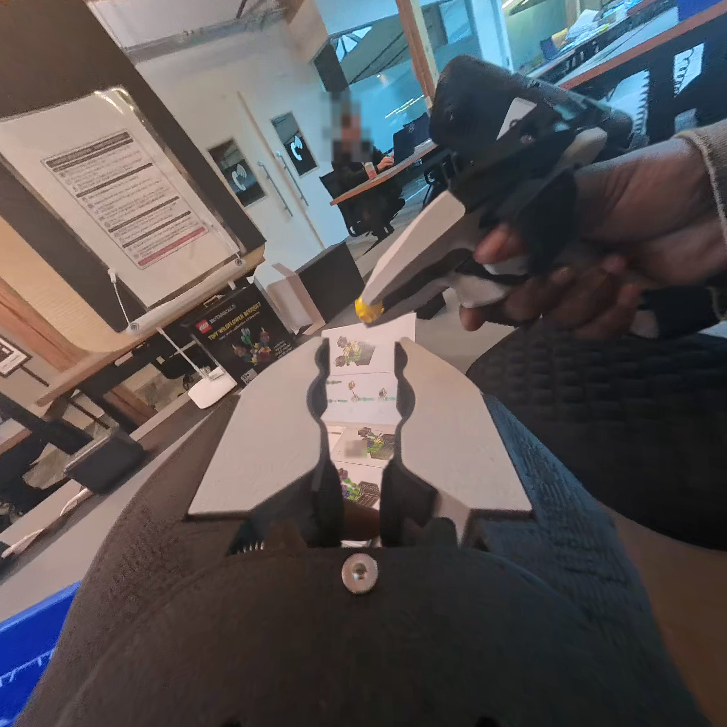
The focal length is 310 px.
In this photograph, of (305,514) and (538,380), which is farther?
(538,380)

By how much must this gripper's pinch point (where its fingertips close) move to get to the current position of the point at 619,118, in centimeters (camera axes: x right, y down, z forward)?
(13.5, -11.9, 1.6)

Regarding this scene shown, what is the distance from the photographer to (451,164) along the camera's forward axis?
300.1 cm

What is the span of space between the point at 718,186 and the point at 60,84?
735 mm

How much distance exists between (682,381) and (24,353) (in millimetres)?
3190

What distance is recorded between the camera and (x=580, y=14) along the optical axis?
167.57 inches

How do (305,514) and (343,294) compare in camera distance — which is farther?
(343,294)

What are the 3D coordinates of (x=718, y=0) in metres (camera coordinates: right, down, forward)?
(1.123, -1.147, 0.965)

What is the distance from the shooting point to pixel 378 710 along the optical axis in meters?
0.04

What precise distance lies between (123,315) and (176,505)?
1.733ft

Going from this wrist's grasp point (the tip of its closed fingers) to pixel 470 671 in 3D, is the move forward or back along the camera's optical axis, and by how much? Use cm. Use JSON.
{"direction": "back", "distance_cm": 10.4}

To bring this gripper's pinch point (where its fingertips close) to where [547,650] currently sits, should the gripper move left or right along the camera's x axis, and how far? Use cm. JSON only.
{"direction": "right", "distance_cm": 2.6}

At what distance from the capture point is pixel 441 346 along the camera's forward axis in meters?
0.34

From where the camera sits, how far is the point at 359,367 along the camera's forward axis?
299mm

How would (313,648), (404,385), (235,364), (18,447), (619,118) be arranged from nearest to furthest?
(313,648) → (404,385) → (619,118) → (235,364) → (18,447)

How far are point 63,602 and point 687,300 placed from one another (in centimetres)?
31.6

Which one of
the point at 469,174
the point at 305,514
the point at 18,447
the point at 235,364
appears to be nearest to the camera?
the point at 305,514

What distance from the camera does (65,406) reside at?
5.155 feet

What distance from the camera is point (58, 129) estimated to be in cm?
43.3

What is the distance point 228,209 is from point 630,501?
63.4 centimetres

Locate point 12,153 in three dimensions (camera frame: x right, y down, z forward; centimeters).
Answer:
(-47.2, -28.3, 41.1)

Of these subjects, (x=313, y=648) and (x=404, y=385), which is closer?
(x=313, y=648)

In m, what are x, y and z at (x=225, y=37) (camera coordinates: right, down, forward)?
(-1.777, -4.211, 3.938)

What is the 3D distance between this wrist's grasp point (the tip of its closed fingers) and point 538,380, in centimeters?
14.7

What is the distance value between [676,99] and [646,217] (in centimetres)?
177.8

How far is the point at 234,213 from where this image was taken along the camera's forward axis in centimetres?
54.2

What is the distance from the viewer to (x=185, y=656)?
0.04m
